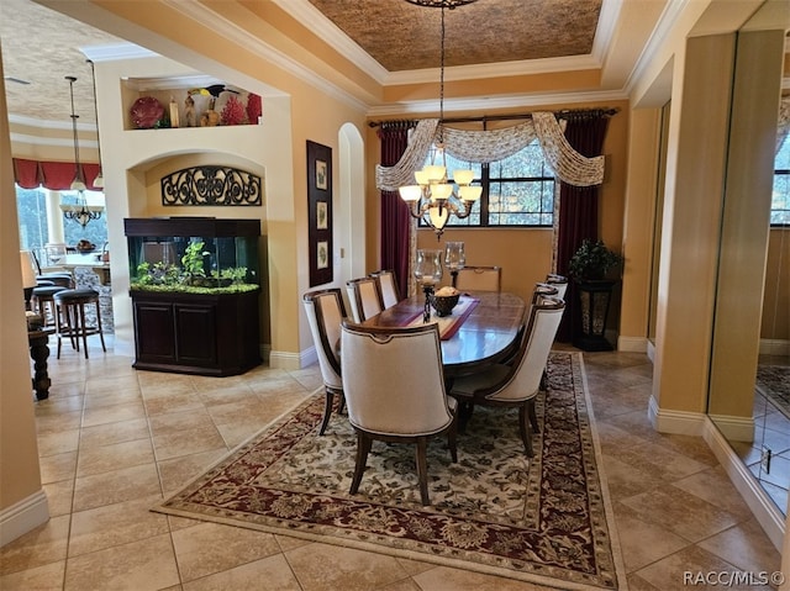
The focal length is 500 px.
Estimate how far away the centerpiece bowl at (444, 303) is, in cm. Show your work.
Endpoints: (445, 286), (445, 316)
Physical span ≈ 22.8 cm
Span in pixels = 316 - 286 = 30 px
Distance from the camera = focal length × physical span / span in pixels = 500 × 22.8 / 30 = 380.0 cm
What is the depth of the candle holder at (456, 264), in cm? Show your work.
Endpoints: (455, 241), (455, 287)
Physical span ≈ 37.2 cm
Span in pixels = 287 - 241 = 46 px
Distance from the camera = focal length × physical span / span in pixels = 500 × 37.2 / 46 = 404.3 cm
